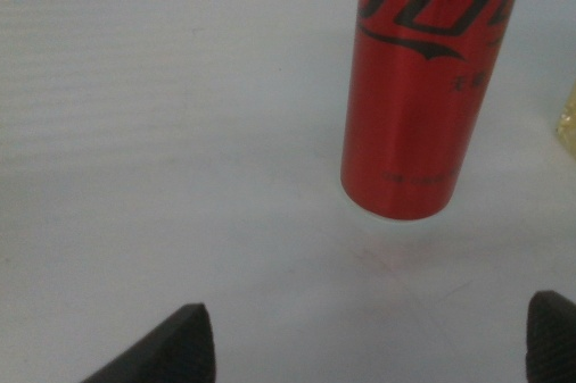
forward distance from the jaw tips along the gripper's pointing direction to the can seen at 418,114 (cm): 9.8
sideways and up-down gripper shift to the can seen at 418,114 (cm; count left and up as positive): (-2.0, 3.0)
